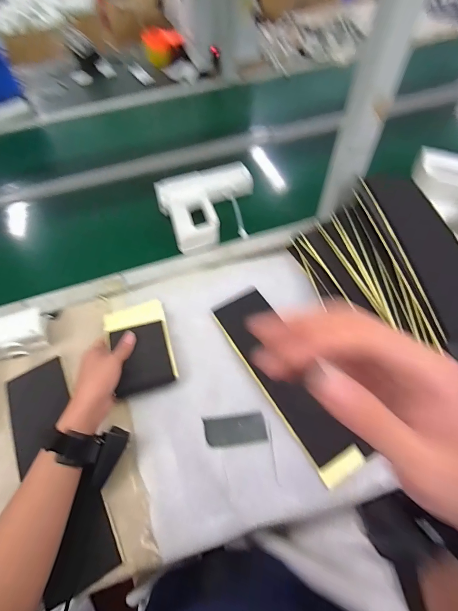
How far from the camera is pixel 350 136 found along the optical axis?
1.700 ft

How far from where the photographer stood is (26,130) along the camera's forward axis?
1047 millimetres

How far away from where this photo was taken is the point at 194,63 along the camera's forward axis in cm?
104.7

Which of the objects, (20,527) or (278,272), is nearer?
(20,527)

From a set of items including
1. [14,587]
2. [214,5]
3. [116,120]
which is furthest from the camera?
[116,120]

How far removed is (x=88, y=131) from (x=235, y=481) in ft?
3.837

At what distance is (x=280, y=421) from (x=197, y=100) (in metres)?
1.048

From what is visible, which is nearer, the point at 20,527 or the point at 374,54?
the point at 20,527

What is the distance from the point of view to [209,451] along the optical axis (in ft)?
1.590

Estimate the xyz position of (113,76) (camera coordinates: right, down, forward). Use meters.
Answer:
(-0.452, -0.895, 1.172)

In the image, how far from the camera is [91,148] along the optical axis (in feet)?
3.679

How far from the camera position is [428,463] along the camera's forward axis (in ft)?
0.554

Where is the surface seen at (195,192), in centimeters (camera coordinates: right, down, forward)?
(-7.5, -24.9, 69.7)

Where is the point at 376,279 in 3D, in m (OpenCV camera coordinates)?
(0.220, -0.043, 0.515)

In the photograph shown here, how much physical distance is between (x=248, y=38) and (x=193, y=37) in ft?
0.585

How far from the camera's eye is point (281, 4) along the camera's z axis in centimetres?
163.5

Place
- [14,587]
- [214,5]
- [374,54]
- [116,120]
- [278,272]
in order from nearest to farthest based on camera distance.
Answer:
1. [14,587]
2. [374,54]
3. [278,272]
4. [214,5]
5. [116,120]

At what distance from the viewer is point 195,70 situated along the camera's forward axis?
1.061 metres

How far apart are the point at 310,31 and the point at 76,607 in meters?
1.666

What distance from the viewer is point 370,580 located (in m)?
0.488

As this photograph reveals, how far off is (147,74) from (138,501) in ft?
4.087

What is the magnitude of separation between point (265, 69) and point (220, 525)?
130.6 cm
